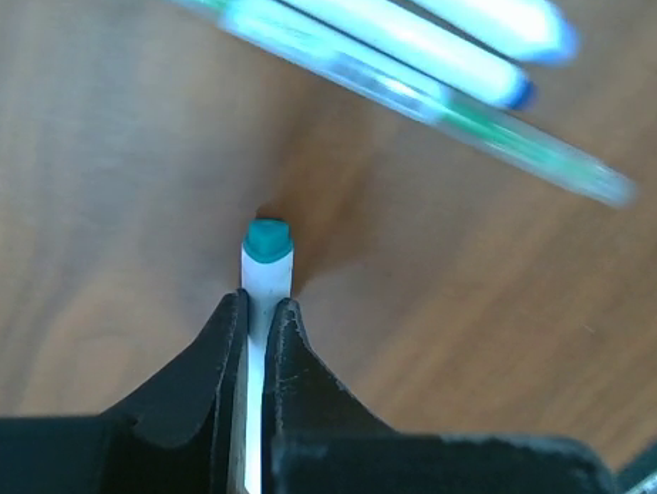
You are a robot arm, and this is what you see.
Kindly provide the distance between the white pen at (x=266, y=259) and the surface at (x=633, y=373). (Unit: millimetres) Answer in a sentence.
Going straight from the white pen at (x=266, y=259) to the surface at (x=633, y=373) covers 123 mm.
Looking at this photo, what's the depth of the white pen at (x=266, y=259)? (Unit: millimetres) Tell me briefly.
The depth of the white pen at (x=266, y=259) is 139 mm.
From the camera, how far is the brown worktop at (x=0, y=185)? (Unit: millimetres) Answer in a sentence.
The brown worktop at (x=0, y=185) appears at a camera distance of 138 mm.
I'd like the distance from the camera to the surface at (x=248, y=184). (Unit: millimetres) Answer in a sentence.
From the viewpoint of this photo, the surface at (x=248, y=184) is 140 mm away.
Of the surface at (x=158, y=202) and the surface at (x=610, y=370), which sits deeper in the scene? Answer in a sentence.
Seen from the camera, of the surface at (x=158, y=202) and the surface at (x=610, y=370) the further one is the surface at (x=610, y=370).
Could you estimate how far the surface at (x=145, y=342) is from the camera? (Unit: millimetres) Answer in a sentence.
Seen from the camera, the surface at (x=145, y=342) lies at a depth of 167 mm.
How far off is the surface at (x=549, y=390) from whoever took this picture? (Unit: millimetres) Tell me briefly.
The surface at (x=549, y=390) sits 183 mm from the camera.
